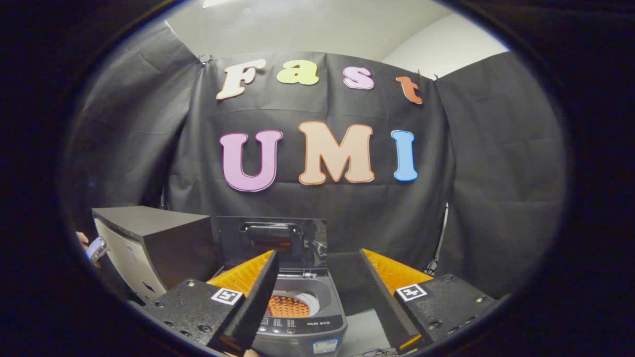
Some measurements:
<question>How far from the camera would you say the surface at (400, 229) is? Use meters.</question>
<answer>0.712 m.</answer>
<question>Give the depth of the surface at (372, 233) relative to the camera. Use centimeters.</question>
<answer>71.1 cm.</answer>
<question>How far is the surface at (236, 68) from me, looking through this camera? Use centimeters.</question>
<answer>71.0 cm.</answer>
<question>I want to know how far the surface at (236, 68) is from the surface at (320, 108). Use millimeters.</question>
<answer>620 mm.</answer>
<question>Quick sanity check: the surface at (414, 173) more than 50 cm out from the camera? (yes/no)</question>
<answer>Yes.</answer>
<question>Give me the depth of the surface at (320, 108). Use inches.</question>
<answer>28.3 in.</answer>
